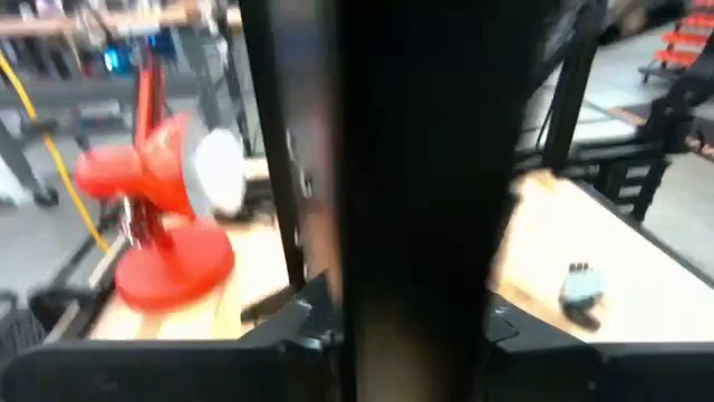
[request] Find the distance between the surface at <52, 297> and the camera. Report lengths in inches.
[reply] Roughly 16.5 in from the viewpoint.
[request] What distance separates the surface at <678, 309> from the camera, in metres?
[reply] 0.386 m or so.
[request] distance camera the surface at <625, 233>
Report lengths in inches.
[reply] Roughly 19.9 in.
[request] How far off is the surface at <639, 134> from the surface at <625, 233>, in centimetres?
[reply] ~34.1 cm
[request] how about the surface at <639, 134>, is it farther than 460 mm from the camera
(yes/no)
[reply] Yes.
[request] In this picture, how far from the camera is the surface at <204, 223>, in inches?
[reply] About 21.7 in from the camera.
